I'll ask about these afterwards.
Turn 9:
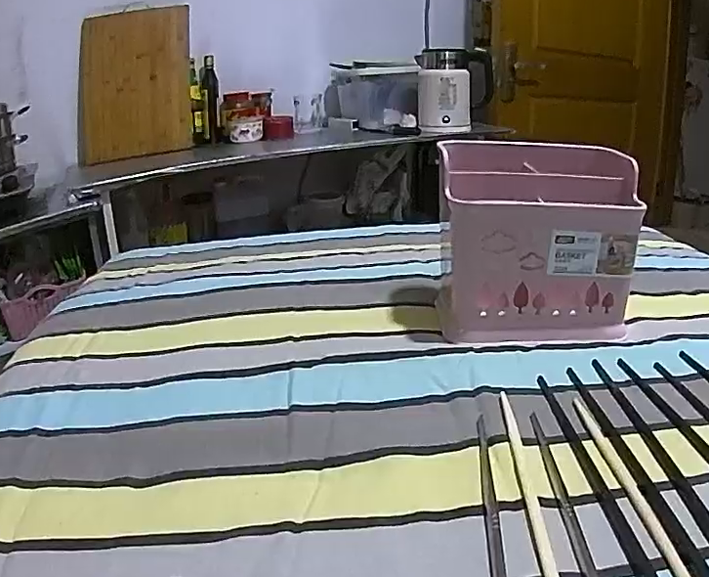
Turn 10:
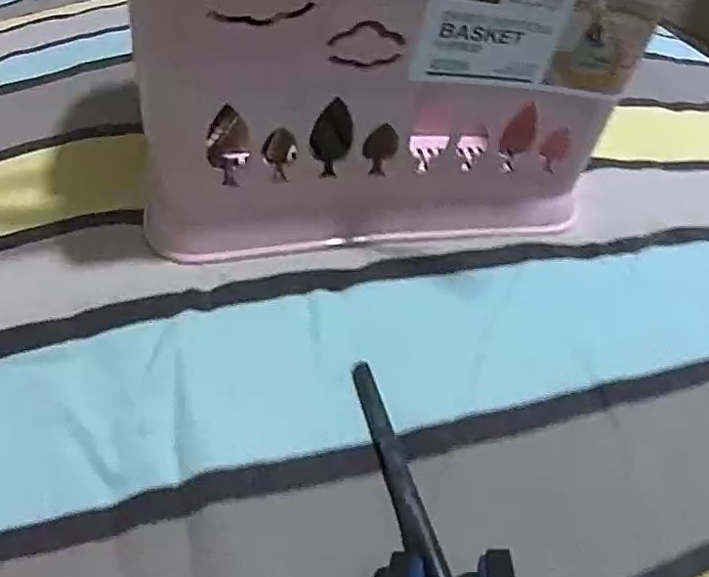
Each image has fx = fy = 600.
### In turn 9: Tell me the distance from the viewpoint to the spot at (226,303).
~0.53 metres.

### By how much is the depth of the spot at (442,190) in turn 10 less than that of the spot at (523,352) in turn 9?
0.23 metres.

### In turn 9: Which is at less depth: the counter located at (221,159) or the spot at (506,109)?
The counter located at (221,159).

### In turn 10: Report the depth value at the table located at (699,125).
~0.27 metres.

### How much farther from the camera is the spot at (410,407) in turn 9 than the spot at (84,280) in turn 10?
0.20 metres.

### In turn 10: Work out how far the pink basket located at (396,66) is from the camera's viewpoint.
~0.15 metres.

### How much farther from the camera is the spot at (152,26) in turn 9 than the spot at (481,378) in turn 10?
1.41 metres.

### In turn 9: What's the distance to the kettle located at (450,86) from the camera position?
~1.56 metres.

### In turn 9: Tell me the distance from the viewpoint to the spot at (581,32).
~1.81 metres.

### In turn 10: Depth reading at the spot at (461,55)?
~0.15 metres.

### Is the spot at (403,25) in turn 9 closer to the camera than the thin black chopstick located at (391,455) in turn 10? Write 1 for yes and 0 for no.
0

